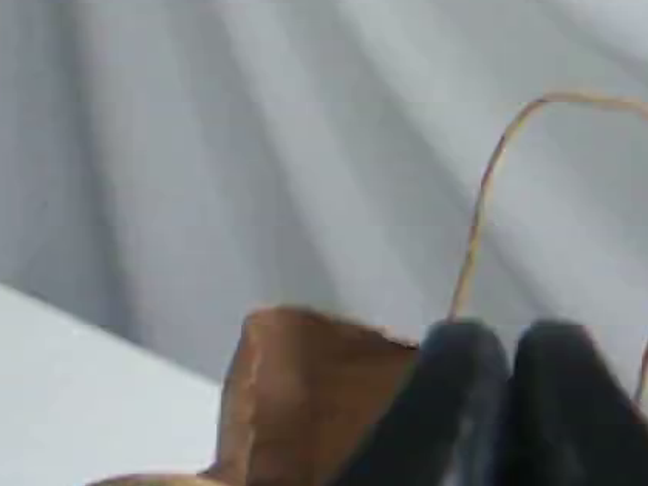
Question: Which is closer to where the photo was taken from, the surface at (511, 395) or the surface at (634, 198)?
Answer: the surface at (511, 395)

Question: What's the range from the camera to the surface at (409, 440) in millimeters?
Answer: ~95 millimeters

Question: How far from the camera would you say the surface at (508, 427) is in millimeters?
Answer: ~101 millimeters

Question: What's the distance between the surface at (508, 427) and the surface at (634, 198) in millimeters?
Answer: ~721 millimeters

